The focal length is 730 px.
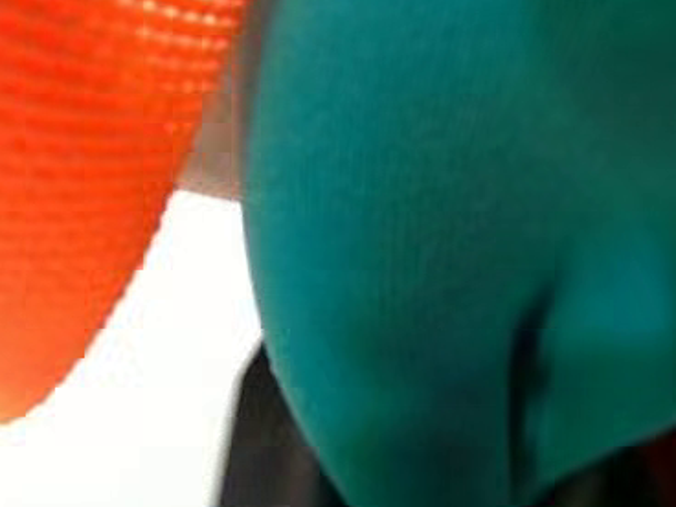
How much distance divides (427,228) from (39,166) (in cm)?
3.2

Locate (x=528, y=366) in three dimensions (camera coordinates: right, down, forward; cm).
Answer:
(1.6, 1.0, 6.2)

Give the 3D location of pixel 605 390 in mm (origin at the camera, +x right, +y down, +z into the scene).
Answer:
(23, 12, 62)

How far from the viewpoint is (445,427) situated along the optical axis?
0.061m

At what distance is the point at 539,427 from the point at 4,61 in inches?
2.05

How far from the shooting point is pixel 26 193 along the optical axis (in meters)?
0.061

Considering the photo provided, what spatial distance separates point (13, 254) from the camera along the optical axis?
0.063 metres

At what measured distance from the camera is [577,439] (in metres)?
0.061

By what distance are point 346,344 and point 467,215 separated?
0.57 inches

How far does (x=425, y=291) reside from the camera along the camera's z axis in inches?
2.30

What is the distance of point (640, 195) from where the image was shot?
0.195 feet

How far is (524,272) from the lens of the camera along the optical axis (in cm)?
6.0

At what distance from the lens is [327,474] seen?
6.1 cm

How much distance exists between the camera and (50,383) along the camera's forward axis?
71mm

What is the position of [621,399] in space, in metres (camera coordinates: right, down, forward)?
(0.024, 0.012, 0.062)
